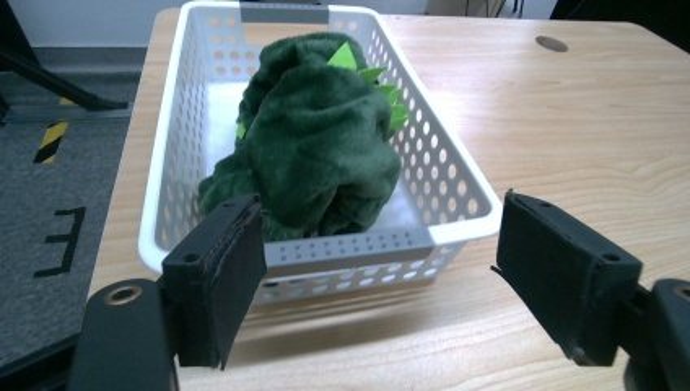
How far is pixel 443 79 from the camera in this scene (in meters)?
0.415

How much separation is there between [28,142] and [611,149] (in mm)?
1397

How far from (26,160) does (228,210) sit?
1.268 m

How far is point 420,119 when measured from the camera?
25.6 centimetres

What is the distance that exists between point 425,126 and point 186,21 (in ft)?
0.663

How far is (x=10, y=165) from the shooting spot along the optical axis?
980 millimetres

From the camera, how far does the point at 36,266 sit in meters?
0.808

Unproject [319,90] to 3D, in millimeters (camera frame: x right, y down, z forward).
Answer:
(-14, -58, 193)

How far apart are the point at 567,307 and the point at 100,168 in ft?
3.963

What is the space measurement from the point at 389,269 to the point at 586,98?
0.386 meters

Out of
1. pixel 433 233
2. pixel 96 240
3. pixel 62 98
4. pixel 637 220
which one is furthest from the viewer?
pixel 62 98

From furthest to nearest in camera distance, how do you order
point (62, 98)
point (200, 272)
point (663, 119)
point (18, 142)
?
point (62, 98), point (18, 142), point (663, 119), point (200, 272)

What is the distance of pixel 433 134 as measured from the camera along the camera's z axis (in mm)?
236

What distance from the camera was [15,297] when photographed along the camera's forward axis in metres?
0.759

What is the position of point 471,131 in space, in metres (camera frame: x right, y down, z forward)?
(0.126, -0.065, 0.354)

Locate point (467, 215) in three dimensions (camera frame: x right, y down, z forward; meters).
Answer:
(0.072, 0.012, 0.207)

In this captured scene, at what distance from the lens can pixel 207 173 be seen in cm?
27.3

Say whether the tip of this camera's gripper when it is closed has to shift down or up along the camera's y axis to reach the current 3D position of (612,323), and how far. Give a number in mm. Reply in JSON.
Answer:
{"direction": "down", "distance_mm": 18}

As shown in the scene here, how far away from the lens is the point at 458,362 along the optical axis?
0.204 meters

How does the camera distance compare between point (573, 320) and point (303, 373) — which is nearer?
point (573, 320)

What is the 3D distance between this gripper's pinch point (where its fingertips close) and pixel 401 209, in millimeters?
161

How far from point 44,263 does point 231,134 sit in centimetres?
81.8

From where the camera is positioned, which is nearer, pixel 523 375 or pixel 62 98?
pixel 523 375

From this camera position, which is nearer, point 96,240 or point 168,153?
point 168,153

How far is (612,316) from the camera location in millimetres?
69

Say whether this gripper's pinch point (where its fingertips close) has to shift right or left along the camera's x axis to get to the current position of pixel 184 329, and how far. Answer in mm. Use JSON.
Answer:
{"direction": "left", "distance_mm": 41}

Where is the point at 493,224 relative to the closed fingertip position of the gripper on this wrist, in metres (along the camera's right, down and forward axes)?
(0.065, 0.007, 0.064)
